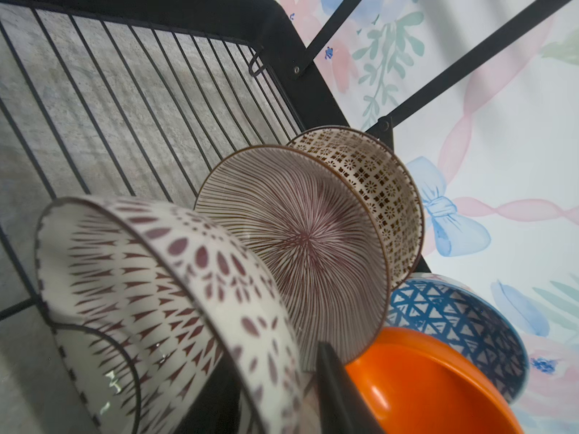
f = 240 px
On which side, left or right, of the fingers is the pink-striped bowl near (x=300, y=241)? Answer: Right.
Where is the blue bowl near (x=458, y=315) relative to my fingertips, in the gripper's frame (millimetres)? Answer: 164 mm right, then 85 mm down, then 94 mm forward.
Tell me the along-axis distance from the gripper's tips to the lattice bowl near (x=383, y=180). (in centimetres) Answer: 8.0 cm.
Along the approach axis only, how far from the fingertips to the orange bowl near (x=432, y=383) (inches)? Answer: 1.1 in.
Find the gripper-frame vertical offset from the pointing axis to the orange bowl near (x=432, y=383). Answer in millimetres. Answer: 69 mm down.
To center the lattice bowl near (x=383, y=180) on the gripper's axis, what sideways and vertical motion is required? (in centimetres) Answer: 6.6 cm right, then 4.0 cm up.
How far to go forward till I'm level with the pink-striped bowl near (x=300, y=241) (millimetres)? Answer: 81 mm.
